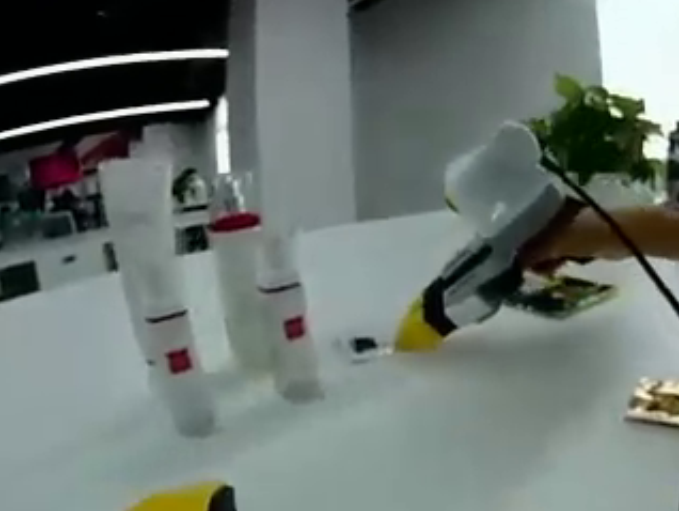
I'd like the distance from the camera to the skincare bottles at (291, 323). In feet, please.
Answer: 1 ft
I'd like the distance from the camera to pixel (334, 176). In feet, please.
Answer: 10 ft
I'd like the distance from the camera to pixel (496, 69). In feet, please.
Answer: 9 ft
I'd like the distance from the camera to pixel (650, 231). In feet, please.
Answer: 1 ft
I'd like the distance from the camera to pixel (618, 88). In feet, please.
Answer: 7 ft
